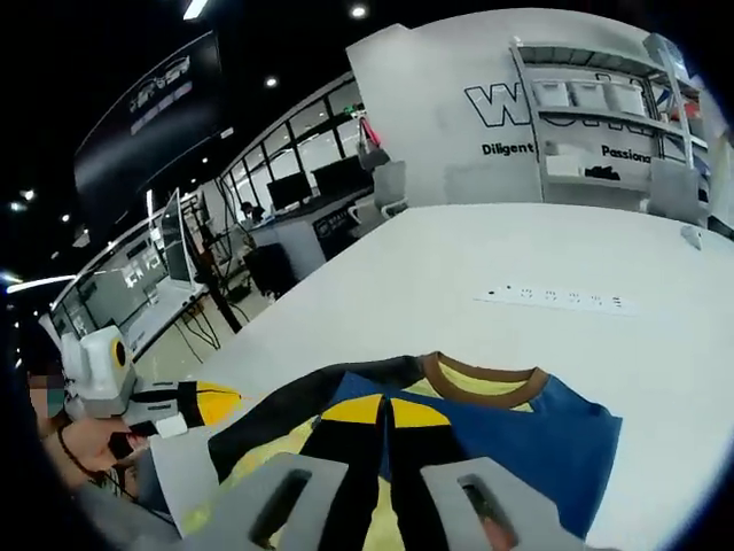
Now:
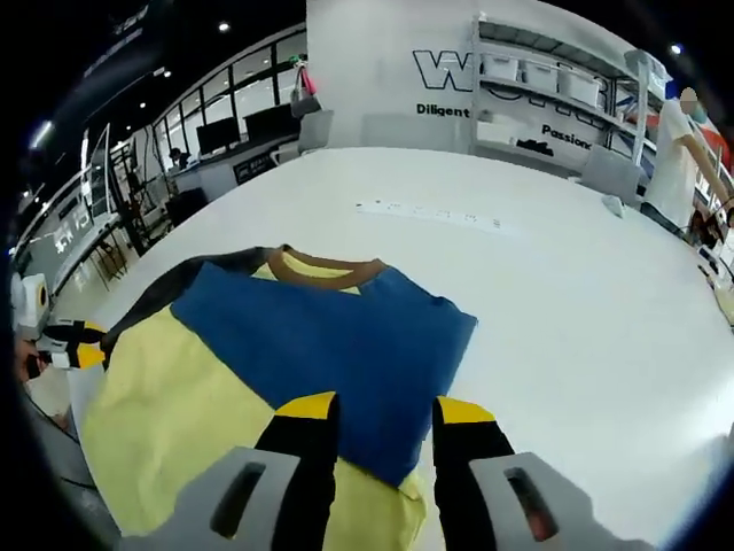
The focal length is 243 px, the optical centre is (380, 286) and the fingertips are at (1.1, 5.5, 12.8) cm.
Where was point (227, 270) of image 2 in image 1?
[374, 381]
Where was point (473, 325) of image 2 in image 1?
[619, 427]
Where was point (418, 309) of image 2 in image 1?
[582, 421]
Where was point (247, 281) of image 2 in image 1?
[406, 399]
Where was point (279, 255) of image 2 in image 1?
[435, 366]
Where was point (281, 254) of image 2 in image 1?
[437, 364]
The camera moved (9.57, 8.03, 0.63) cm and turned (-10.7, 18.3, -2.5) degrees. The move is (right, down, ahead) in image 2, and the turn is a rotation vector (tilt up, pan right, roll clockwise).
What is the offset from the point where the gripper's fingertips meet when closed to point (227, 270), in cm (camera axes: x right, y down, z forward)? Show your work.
Same point in image 1: (374, 381)
Lens distortion: too large to triangulate
Depth by eye ≈ 25.9 cm
Right of the camera ≈ -19.2 cm
Down from the camera ≈ -2.1 cm
Offset = (right, down, depth) − fingertips = (-19.2, -2.1, 25.9) − (1.1, 5.5, 12.8) = (-20.3, -7.6, 13.1) cm
Would closing now pinch that exact spot? no
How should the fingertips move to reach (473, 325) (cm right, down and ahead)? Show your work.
Same point in image 1: (619, 427)
Lens distortion: too large to triangulate
Depth by eye ≈ 19.2 cm
Right of the camera ≈ 7.7 cm
Down from the camera ≈ 3.2 cm
Offset = (right, down, depth) − fingertips = (7.7, 3.2, 19.2) − (1.1, 5.5, 12.8) = (6.6, -2.3, 6.4) cm
Would closing now pinch that exact spot? no
